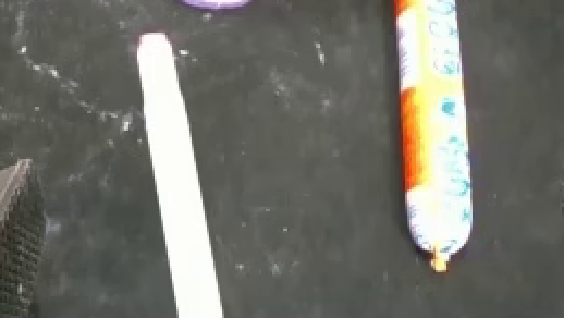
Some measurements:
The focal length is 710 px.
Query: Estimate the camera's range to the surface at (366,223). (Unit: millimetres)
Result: 315 millimetres
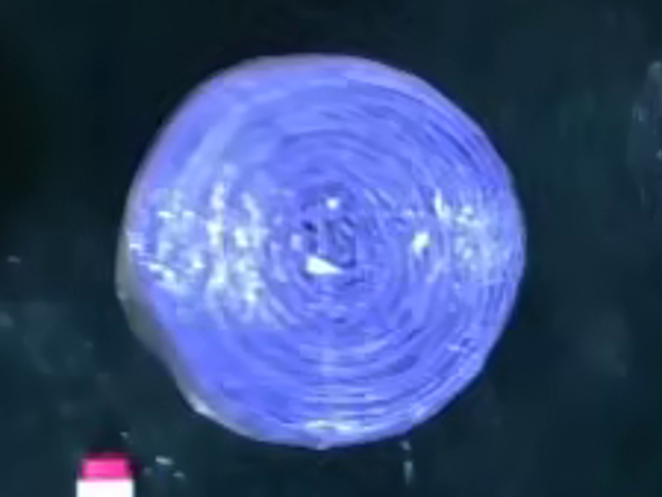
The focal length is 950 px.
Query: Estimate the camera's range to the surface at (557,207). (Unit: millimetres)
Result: 286 millimetres
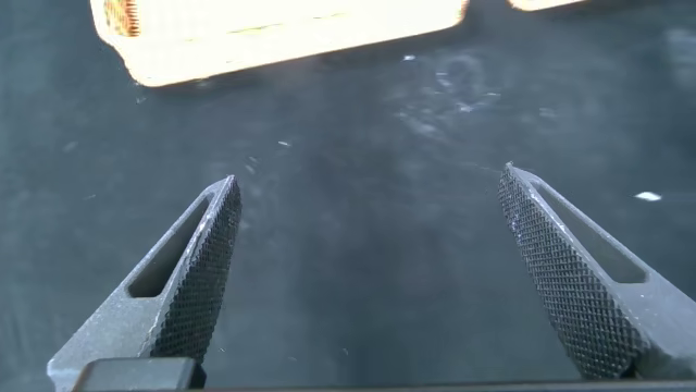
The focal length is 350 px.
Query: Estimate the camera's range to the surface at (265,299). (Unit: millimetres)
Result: 328 millimetres
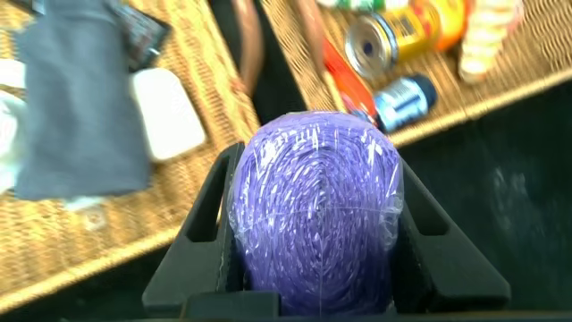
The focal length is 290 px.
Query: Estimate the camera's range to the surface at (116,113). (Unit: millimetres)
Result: 237 millimetres
